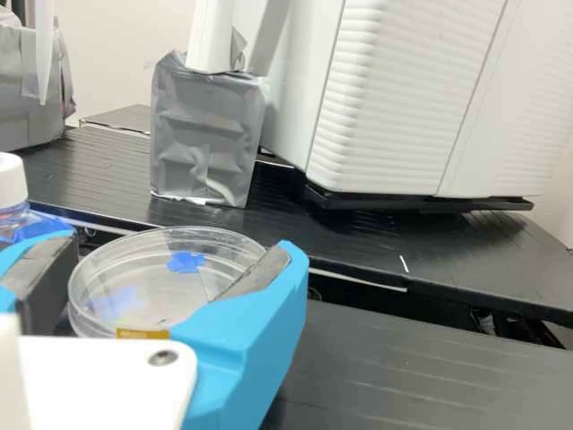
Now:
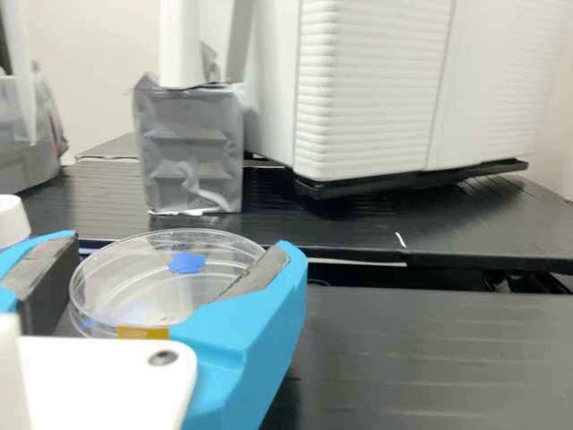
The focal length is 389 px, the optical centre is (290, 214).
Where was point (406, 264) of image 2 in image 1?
[406, 290]
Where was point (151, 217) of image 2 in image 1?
[153, 198]
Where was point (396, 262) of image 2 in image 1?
[397, 286]
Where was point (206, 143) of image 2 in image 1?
[221, 133]
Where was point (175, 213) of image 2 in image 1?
[178, 198]
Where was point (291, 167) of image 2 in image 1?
[304, 172]
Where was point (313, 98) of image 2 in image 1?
[339, 105]
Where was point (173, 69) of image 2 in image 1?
[201, 51]
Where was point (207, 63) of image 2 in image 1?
[235, 50]
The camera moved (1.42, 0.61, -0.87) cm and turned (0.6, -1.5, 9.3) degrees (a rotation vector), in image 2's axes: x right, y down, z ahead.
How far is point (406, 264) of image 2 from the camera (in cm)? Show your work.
In image 1: (406, 290)
Lens distortion: small
With the camera's turn undone = (406, 290) rotated by (-0.6, 1.5, -9.3) degrees = (429, 274)
Shift in x = 429 - 406 = 23 px
Pixels from centre = 429 - 290 = 139 px
Depth = (focal length * move right - pixels from centre * move ahead) / shift = (389 * 1.42 - 139 * (-0.87)) / 23 = (552.38 - (-120.93)) / 23 = 673.31 / 23 = 29.3 cm
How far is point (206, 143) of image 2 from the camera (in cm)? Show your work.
In image 1: (221, 133)
Lens distortion: small
With the camera's turn undone = (221, 133) rotated by (-0.6, 1.5, -9.3) degrees = (220, 149)
Shift in x = 220 - 206 = 14 px
Pixels from centre = 220 - 290 = -70 px
Depth = (focal length * move right - pixels from centre * move ahead) / shift = (389 * 1.42 - (-70) * (-0.87)) / 14 = (552.38 - 60.9) / 14 = 491.48 / 14 = 35.1 cm
